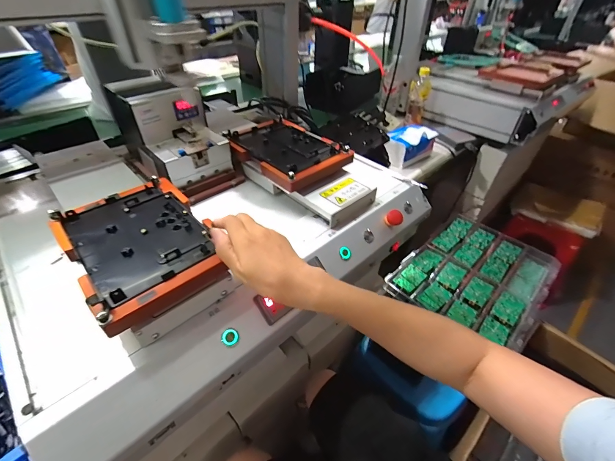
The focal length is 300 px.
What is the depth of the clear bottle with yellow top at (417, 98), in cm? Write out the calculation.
Opposite edges: (427, 66), (409, 122)
Real span ≈ 20.6 cm
Span in the image = sqrt((427 - 409)^2 + (122 - 66)^2) = 59 px
Depth = focal length * real span / span in the image = 300 * 20.6 / 59 = 104.7 cm
